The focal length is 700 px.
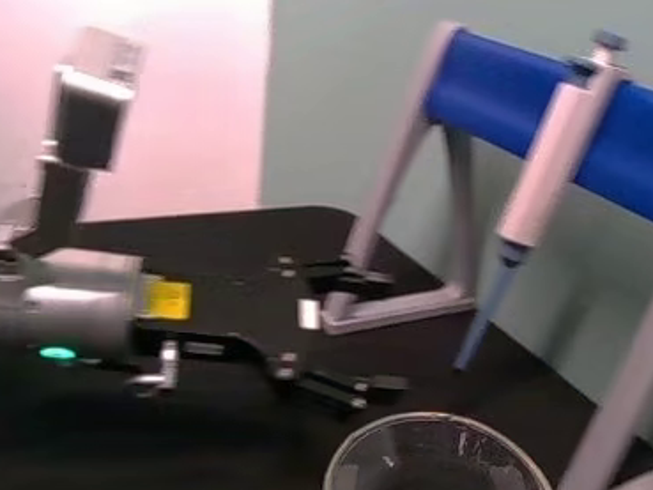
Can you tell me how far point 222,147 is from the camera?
1.126 metres

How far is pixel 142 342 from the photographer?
1.225ft

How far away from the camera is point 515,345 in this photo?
638mm

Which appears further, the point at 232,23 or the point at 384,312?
the point at 232,23

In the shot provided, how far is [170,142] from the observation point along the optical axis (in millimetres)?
1088

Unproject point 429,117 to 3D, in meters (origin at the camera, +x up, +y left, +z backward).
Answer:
(0.103, -0.084, -0.565)

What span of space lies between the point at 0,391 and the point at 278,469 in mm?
206

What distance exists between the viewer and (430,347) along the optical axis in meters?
0.618

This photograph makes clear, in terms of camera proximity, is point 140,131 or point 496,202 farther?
point 140,131

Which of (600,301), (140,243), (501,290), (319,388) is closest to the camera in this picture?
(319,388)

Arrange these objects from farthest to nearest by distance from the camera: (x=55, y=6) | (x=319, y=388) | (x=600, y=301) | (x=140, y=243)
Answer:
(x=55, y=6), (x=140, y=243), (x=600, y=301), (x=319, y=388)

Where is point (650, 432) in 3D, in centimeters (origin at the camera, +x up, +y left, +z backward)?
(-14.8, -25.5, -52.1)

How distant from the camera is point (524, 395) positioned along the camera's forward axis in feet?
1.855

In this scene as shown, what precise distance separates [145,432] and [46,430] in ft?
0.205

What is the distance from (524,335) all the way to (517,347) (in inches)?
0.55

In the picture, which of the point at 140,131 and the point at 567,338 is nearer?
the point at 567,338

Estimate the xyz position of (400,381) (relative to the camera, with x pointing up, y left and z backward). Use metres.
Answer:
(-0.076, -0.042, -0.383)

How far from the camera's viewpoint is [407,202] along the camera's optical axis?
0.793m

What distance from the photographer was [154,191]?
1113 mm

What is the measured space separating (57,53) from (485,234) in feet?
2.098

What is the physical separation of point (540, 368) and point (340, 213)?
36.4cm

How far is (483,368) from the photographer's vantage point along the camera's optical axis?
1.955ft

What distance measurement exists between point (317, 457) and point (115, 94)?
295 mm
